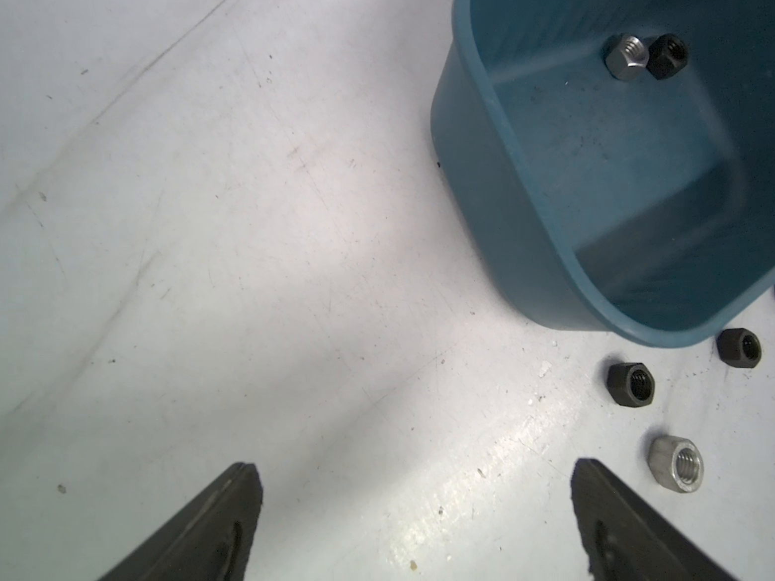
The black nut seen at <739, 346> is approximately 2.6 centimetres in width.
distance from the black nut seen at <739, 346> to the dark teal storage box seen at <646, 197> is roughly 10.3 centimetres
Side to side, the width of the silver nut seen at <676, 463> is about 3.0 centimetres.
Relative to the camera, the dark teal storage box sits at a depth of 21.4 centimetres.
